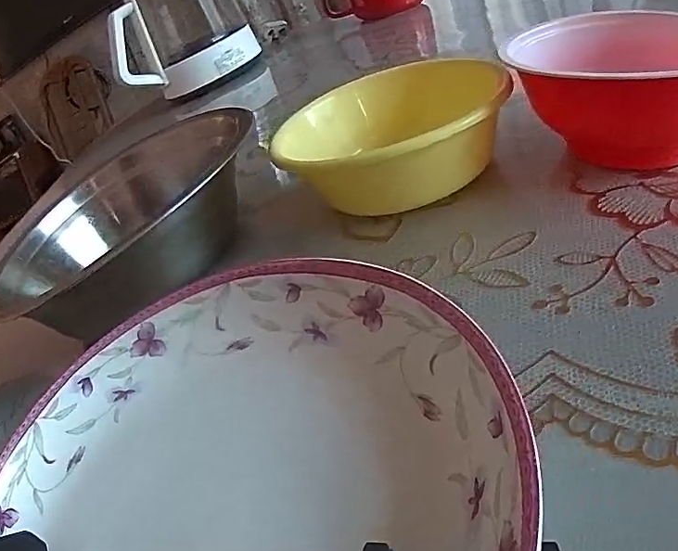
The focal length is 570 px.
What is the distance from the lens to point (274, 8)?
182.5 centimetres

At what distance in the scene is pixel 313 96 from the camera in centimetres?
46.6

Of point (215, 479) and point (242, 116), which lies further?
point (242, 116)

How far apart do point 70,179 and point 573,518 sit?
688mm

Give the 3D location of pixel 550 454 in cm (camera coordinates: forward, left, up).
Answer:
(13.7, -5.5, -4.6)

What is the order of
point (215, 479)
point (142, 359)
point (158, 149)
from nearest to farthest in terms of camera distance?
point (215, 479), point (142, 359), point (158, 149)

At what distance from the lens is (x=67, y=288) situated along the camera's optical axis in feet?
0.730

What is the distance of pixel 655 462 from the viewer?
12.2 centimetres

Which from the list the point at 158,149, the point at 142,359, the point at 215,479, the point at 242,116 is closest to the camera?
the point at 215,479

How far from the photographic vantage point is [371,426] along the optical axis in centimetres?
15.4

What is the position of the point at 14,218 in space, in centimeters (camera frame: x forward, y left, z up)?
(248.7, 160.1, 36.4)

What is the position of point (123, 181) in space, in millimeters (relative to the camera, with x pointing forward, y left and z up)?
(338, 135, 63)

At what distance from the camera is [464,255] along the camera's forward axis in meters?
0.218

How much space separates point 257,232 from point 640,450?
8.71 inches

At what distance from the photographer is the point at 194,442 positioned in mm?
178

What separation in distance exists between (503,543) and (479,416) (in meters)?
0.034

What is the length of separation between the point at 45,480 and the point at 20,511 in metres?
0.016

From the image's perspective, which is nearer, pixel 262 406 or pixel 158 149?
pixel 262 406

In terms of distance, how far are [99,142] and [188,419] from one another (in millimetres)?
676

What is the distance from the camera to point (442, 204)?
9.99 inches

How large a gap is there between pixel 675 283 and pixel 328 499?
13.1 centimetres

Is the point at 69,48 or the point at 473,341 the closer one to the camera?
the point at 473,341

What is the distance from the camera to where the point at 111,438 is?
19.2 cm
